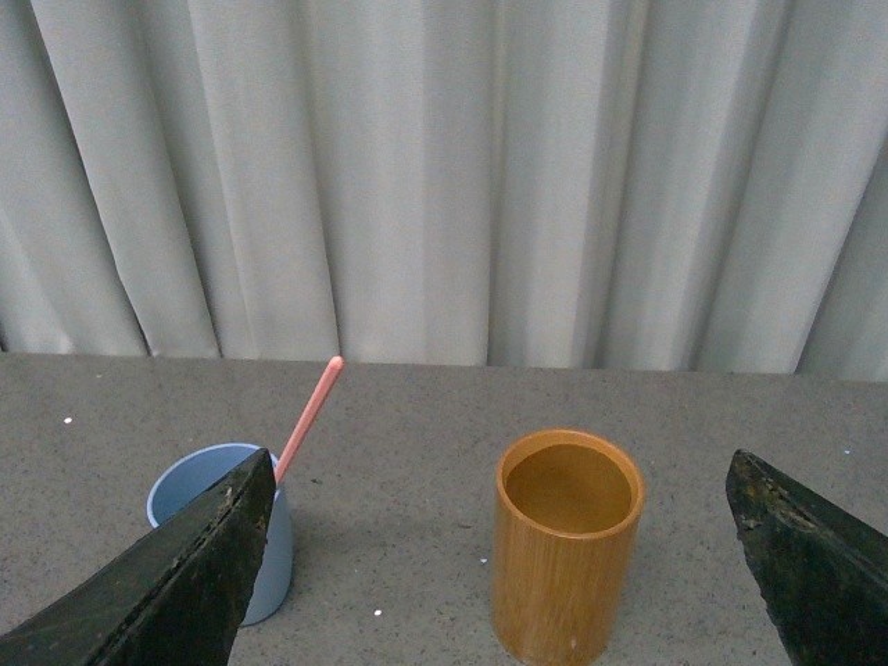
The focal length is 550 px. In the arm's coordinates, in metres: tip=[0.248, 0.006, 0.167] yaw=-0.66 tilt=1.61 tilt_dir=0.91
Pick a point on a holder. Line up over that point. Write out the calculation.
Holder: at (565, 548)
Going straight down, the gripper lands: below the image
Offset right in the image ≈ 0.049 m
Offset up in the image ≈ 0.123 m
Image right, in the arm's axes = (cos(yaw), sin(yaw)) = (cos(-0.66), sin(-0.66)) = (0.790, -0.613)
Image up, in the arm's axes = (-sin(yaw), cos(yaw)) = (0.613, 0.790)
Move = offset right × image right + offset up × image up = 0.049 × (0.790, -0.613) + 0.123 × (0.613, 0.790) = (0.114, 0.067) m
New position = tip + move = (0.248, 0.006) + (0.114, 0.067) = (0.362, 0.073) m
Distance to move = √(0.114² + 0.067²) = 0.132 m
Lined up to begin with (within 0.02 m)? 0.132 ≥ 0.02, so no
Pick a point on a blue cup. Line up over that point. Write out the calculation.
Blue cup: at (193, 476)
Going straight down, the gripper lands: below the image
Offset right in the image ≈ -0.178 m
Offset up in the image ≈ 0.198 m
Image right, in the arm's axes = (cos(yaw), sin(yaw)) = (cos(-0.66), sin(-0.66)) = (0.790, -0.613)
Image up, in the arm's axes = (-sin(yaw), cos(yaw)) = (0.613, 0.790)
Move = offset right × image right + offset up × image up = -0.178 × (0.790, -0.613) + 0.198 × (0.613, 0.790) = (-0.019, 0.266) m
New position = tip + move = (0.248, 0.006) + (-0.019, 0.266) = (0.229, 0.272) m
Distance to move = √((-0.019)² + 0.266²) = 0.267 m
Lined up to begin with (within 0.02 m)? 0.267 ≥ 0.02, so no
